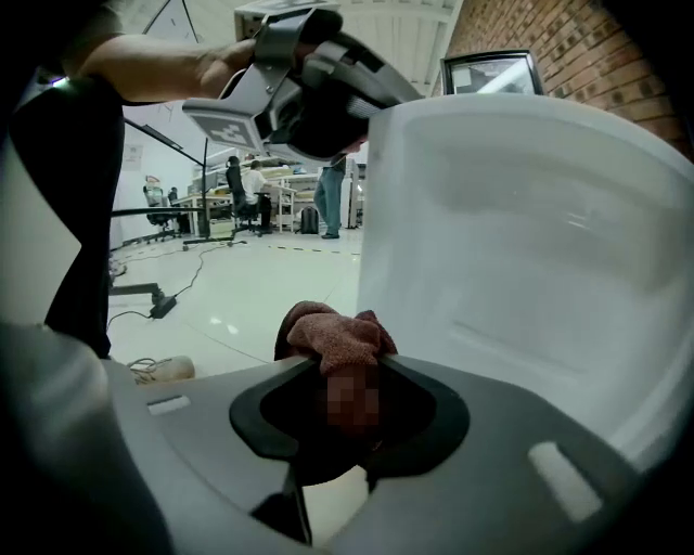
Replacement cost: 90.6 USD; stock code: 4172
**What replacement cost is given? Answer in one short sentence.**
The replacement cost is 90.6 USD.

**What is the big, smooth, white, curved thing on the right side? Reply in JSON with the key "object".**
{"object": "white tub or bin"}

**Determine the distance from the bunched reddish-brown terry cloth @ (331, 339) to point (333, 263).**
101.6 cm

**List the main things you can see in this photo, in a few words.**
Cloth, gripper, large white tub, people, desks, brick wall

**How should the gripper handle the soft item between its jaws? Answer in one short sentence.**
Pinch a thick fold firmly and lift it slowly so it doesn't slip out.

